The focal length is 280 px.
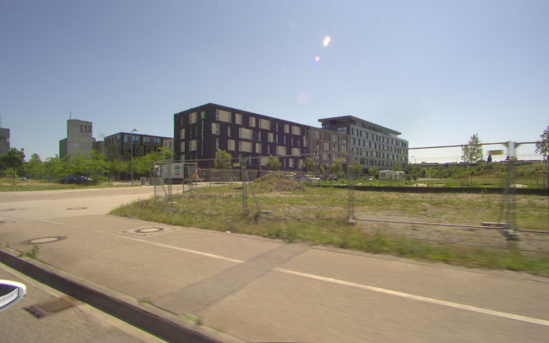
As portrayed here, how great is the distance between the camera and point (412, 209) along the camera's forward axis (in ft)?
42.5

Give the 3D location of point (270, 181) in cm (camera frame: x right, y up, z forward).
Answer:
(-41, -46, 2722)

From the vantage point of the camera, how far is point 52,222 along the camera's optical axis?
812 cm

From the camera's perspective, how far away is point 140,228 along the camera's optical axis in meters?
7.23

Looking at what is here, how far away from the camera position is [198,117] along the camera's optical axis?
6278cm

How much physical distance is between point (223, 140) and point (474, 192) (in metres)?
48.1

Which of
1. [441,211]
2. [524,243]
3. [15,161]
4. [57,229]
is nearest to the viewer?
[524,243]

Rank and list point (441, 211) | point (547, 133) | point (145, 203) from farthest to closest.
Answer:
point (547, 133) > point (441, 211) > point (145, 203)

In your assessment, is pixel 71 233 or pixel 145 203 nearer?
pixel 71 233

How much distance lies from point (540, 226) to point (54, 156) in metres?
80.6

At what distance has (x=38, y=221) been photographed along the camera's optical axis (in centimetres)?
795

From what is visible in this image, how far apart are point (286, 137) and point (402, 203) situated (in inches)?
2527

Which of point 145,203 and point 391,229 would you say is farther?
point 145,203

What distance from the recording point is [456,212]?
11845 millimetres

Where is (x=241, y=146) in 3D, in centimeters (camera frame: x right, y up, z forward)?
(-791, 687, 6604)

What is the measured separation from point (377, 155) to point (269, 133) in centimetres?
6668

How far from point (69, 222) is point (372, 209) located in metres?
10.6

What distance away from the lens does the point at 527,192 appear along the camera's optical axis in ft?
72.8

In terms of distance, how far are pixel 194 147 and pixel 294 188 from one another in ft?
144

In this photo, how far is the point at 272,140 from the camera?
241 feet

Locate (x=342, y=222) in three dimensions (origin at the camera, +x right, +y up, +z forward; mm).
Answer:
(1765, -1165, 7366)

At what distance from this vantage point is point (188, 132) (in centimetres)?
6564

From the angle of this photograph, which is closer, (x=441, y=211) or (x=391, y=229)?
(x=391, y=229)
